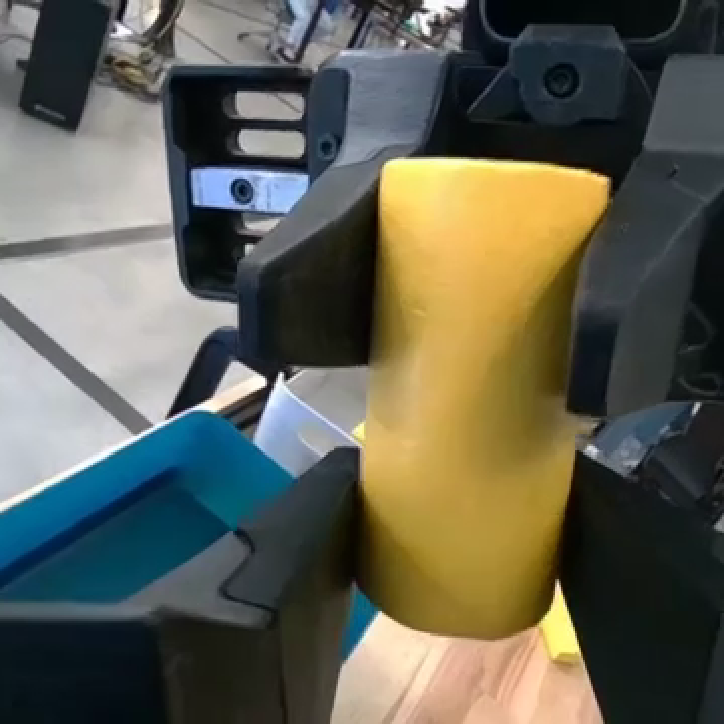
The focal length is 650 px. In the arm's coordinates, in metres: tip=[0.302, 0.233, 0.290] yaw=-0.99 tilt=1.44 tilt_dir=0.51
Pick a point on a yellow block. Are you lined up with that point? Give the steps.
Yellow block: at (489, 222)
Spot straight below the gripper: (462, 481)
Offset right in the picture ≈ -0.021 m (measured parallel to the ground, though from here the point appears right of the landing spot)
Offset up in the picture ≈ -0.012 m (measured parallel to the ground, though from here the point appears above the landing spot)
Picture right, in the arm's axes = (cos(yaw), sin(yaw)) = (cos(-0.99), sin(-0.99)) = (0.549, -0.836)
Picture up, in the arm's axes = (-sin(yaw), cos(yaw)) = (0.836, 0.549)
Move = offset right · picture right + offset up · picture up = -0.021 · (0.549, -0.836) + (-0.012) · (0.836, 0.549) = (-0.022, 0.011) m
Goal = tip + move = (0.302, 0.233) + (-0.022, 0.011) = (0.280, 0.244) m
Length of the move = √((-0.022)² + 0.011²) = 0.025 m
Lined up (within 0.02 m)? 0.025 ≥ 0.02, so no
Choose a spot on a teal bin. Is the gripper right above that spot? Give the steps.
Teal bin: at (73, 546)
Spot straight below the gripper: (462, 481)
Offset right in the picture ≈ -0.090 m
Offset up in the picture ≈ 0.212 m (measured parallel to the ground, though from here the point appears below the landing spot)
Picture right, in the arm's axes = (cos(yaw), sin(yaw)) = (cos(-0.99), sin(-0.99)) = (0.549, -0.836)
Picture up, in the arm's axes = (-sin(yaw), cos(yaw)) = (0.836, 0.549)
Move = offset right · picture right + offset up · picture up = -0.090 · (0.549, -0.836) + 0.212 · (0.836, 0.549) = (0.128, 0.192) m
Goal = tip + move = (0.302, 0.233) + (0.128, 0.192) = (0.430, 0.425) m
Length of the move = √(0.128² + 0.192²) = 0.231 m
Lined up (within 0.02 m)? 0.231 ≥ 0.02, so no
